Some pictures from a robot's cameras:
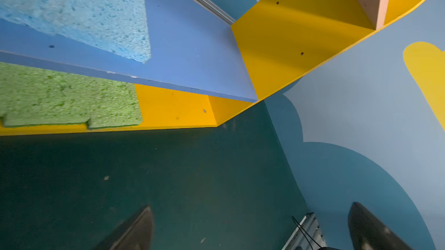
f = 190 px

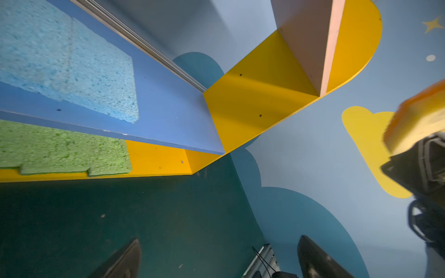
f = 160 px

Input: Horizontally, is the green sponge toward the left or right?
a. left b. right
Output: a
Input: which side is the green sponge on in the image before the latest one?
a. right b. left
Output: b
